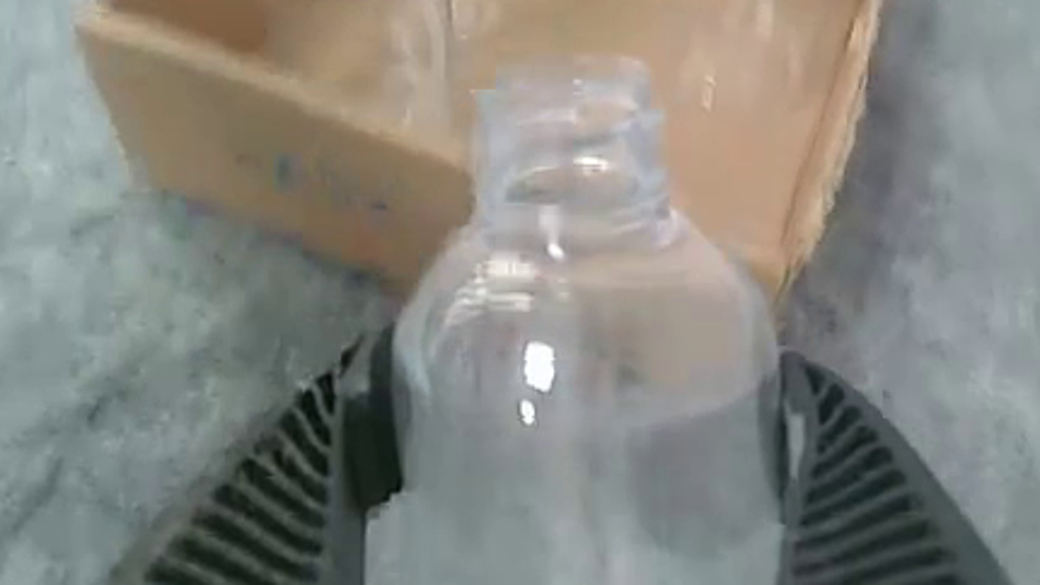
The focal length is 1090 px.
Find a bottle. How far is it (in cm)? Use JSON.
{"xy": [576, 542], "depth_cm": 12.3}
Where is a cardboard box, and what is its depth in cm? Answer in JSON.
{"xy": [238, 124], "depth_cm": 23.3}
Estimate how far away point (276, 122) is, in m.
0.225
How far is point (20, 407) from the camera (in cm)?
22.2
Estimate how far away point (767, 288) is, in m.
0.202
